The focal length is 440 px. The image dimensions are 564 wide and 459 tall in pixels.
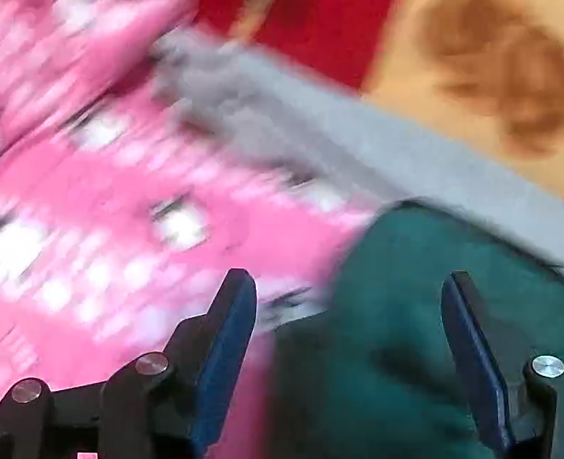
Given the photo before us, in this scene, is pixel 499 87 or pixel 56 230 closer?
pixel 56 230

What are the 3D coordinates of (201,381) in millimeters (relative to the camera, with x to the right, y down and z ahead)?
(-16, 29, 79)

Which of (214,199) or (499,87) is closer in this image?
(214,199)

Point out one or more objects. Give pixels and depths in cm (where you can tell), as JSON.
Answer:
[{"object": "grey garment", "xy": [424, 174], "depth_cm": 41.0}, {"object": "dark green quilted garment", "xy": [424, 424]}]

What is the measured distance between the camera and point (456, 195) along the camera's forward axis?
1.383ft

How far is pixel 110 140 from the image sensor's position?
355 millimetres

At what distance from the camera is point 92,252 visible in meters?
0.273

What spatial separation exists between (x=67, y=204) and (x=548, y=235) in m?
0.464

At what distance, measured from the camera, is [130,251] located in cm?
28.4

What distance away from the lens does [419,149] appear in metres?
0.412

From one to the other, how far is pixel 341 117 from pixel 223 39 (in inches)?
6.08

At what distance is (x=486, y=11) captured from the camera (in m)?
0.402

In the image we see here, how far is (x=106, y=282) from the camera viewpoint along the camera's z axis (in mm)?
262

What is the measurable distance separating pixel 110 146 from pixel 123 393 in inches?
12.38

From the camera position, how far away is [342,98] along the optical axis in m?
0.402

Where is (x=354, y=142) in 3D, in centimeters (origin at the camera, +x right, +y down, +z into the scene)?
(6.3, -7.6, 38.0)

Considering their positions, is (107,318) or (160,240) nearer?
(107,318)

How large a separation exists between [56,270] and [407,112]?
36.1cm
